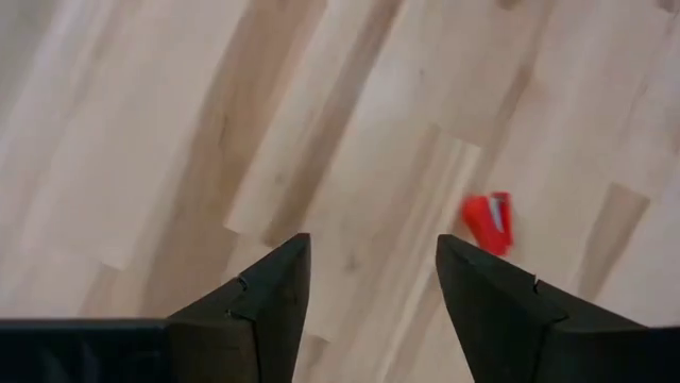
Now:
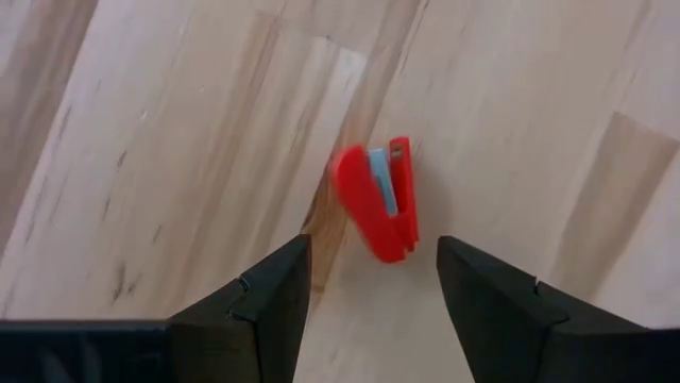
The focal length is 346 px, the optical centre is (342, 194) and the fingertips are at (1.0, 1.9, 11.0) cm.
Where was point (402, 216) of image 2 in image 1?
[505, 232]
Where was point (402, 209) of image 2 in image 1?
[505, 228]
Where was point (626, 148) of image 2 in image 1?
[618, 202]
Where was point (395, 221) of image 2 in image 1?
[501, 234]
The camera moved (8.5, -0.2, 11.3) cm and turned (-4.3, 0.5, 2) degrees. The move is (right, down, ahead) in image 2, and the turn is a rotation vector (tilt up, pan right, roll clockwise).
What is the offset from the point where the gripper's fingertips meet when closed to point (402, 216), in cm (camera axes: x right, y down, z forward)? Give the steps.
In image 1: (505, 232)
Lens distortion: small
Without the rotation = (505, 232) rotated by (4.3, -0.5, -2) degrees = (501, 200)
Disparity in x = 501 − 402 = 99 px
Pixels from centre = 501 − 342 = 159 px
Depth = (focal length × move right − pixels from centre × move ahead) / disparity = (346 × 8.5 − 159 × 11.3) / 99 = (2941 − 1796.7) / 99 = 1144.3 / 99 = 11.6 cm
Right of the camera = (x − centre x) × depth / focal length = (402 − 342) × 11.6 / 346 = 2.0 cm
Down from the camera = (y − centre y) × depth / focal length = (216 − 194) × 11.6 / 346 = 0.7 cm
From the fingertips = (right, down, depth) − fingertips = (2.0, 0.7, 11.6) − (1.0, 1.9, 11.0) = (1.0, -1.2, 0.6) cm
Is that point where the fingertips would close? maybe
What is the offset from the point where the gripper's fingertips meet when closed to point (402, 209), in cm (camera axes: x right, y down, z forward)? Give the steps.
In image 1: (505, 228)
Lens distortion: small
Without the rotation = (505, 228) rotated by (4.3, -0.5, -2) degrees = (501, 196)
Disparity in x = 501 − 402 = 99 px
Pixels from centre = 501 − 342 = 159 px
Depth = (focal length × move right − pixels from centre × move ahead) / disparity = (346 × 8.5 − 159 × 11.3) / 99 = (2941 − 1796.7) / 99 = 1144.3 / 99 = 11.6 cm
Right of the camera = (x − centre x) × depth / focal length = (402 − 342) × 11.6 / 346 = 2.0 cm
Down from the camera = (y − centre y) × depth / focal length = (209 − 194) × 11.6 / 346 = 0.5 cm
From the fingertips = (right, down, depth) − fingertips = (2.0, 0.5, 11.6) − (1.0, 1.9, 11.0) = (1.0, -1.4, 0.6) cm
Is that point where the fingertips would close? maybe
